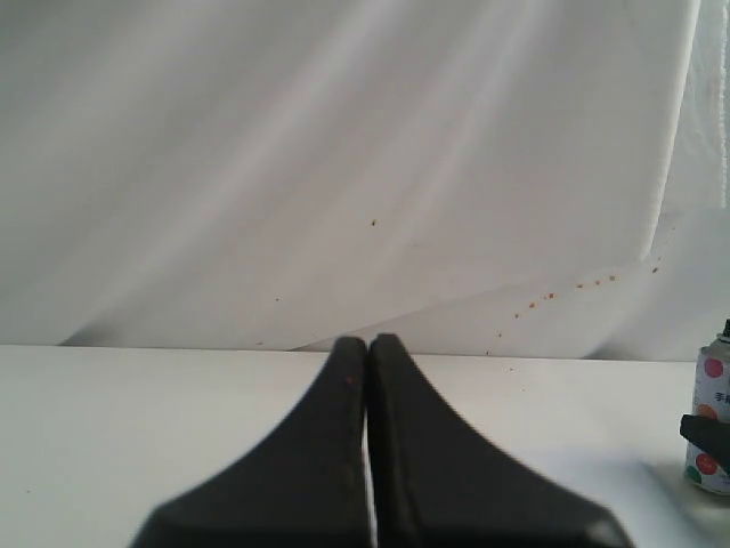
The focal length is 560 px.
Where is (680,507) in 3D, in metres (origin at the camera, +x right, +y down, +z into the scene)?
(0.305, 0.248, 0.544)

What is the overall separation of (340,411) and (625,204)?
749 mm

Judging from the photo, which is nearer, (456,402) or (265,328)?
(456,402)

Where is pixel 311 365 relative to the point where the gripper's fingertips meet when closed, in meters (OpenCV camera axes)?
(-0.069, 0.123, 0.626)

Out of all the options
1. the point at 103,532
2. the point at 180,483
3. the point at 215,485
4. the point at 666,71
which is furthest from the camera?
the point at 666,71

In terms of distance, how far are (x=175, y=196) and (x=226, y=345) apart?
0.720 feet

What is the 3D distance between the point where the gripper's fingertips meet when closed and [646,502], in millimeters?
550

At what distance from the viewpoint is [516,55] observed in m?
0.653

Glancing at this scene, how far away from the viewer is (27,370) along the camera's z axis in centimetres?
67.8

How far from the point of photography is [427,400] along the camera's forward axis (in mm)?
89

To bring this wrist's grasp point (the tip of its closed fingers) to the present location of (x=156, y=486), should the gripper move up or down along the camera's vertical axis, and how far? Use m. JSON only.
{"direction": "down", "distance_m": 0.183}

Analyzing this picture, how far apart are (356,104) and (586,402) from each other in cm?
47.6

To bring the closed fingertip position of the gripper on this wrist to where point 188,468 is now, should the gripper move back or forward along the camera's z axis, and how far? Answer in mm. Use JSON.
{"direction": "forward", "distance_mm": 417}

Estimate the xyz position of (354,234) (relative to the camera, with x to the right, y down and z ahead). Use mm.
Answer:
(-11, -18, 726)

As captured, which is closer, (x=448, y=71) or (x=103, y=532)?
(x=103, y=532)

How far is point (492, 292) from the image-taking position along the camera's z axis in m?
0.787

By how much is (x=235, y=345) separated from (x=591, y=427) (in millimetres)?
465

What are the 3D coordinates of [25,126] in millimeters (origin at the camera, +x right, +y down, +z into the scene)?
(-374, -136, 630)

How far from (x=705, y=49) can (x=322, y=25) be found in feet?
1.503

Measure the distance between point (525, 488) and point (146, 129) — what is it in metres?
0.660

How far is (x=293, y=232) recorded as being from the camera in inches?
28.18

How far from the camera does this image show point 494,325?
81.1 centimetres

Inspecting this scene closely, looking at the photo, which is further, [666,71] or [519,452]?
[666,71]

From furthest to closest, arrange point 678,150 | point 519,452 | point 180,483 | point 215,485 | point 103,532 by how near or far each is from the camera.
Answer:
1. point 678,150
2. point 519,452
3. point 180,483
4. point 103,532
5. point 215,485

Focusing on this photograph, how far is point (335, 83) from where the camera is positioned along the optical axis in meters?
0.644

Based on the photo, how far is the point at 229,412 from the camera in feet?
2.064

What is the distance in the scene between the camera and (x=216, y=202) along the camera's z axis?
2.263 ft
